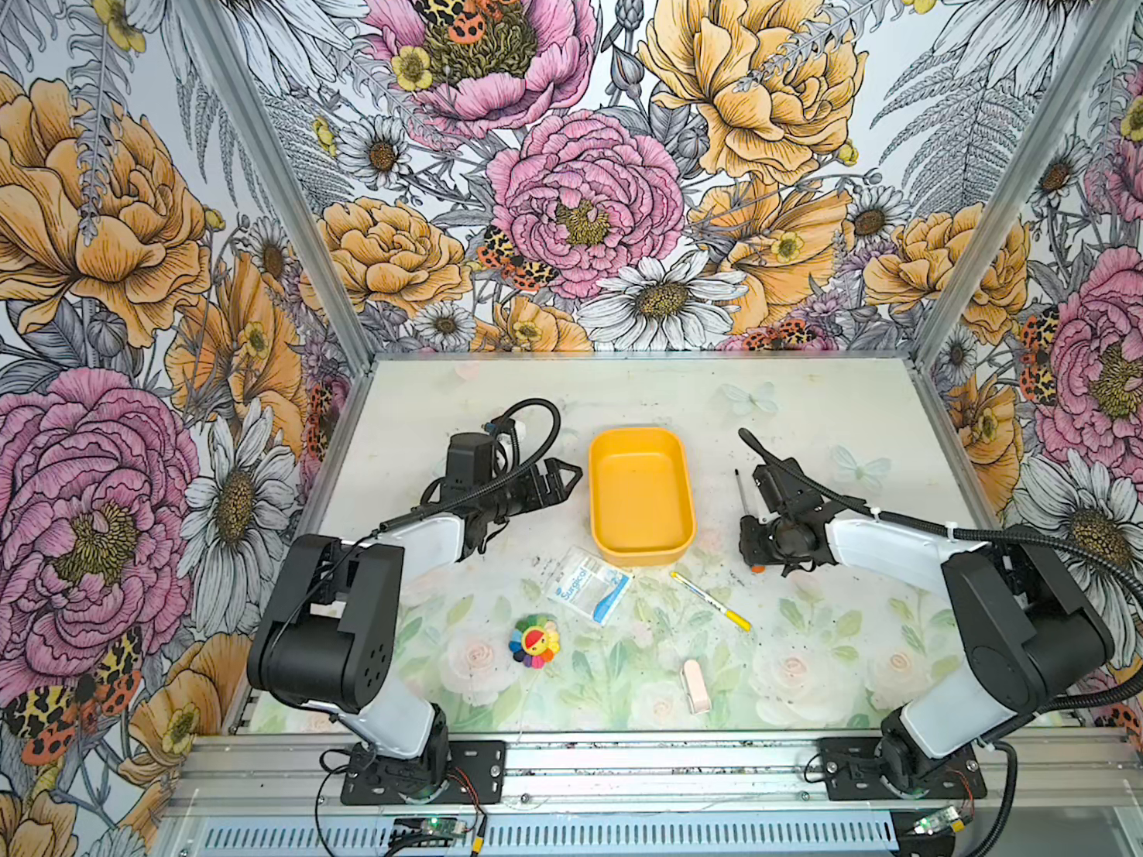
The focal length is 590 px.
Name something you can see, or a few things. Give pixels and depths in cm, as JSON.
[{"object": "pink eraser block", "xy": [699, 696], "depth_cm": 79.1}, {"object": "colourful round toy", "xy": [535, 640], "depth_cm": 84.9}]
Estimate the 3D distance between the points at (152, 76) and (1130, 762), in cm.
153.3
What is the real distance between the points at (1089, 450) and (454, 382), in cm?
108.2
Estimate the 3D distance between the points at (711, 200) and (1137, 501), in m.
0.748
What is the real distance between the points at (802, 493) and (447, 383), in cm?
75.8
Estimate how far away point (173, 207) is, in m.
0.746
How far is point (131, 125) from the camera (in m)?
0.681
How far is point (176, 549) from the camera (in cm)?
75.6
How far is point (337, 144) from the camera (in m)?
0.930
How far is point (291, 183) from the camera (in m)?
0.962
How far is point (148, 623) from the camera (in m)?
0.708
